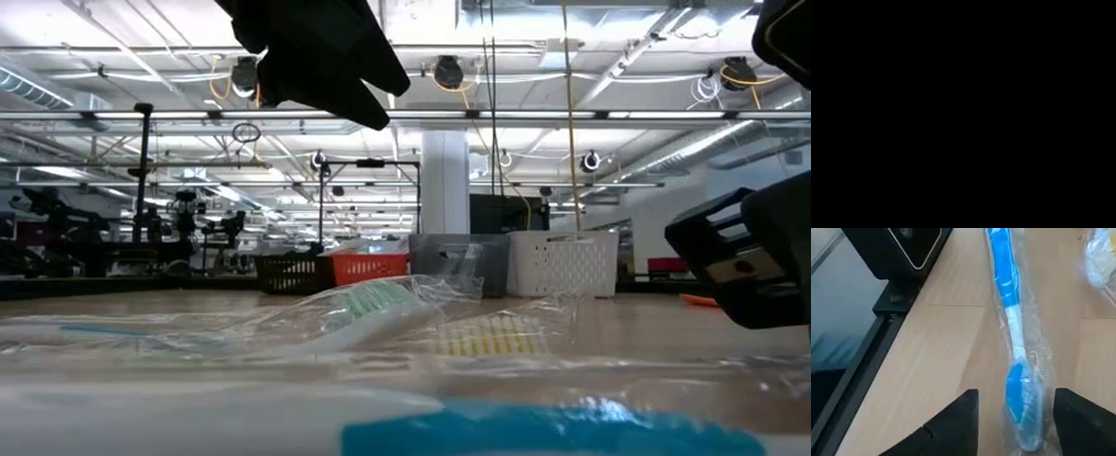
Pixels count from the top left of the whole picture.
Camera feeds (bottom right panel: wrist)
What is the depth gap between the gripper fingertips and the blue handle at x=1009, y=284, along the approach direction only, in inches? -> The blue handle at x=1009, y=284 lies ahead of the gripper tips, along the gripper axis, by 2.2 in.
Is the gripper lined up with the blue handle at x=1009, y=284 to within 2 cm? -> no
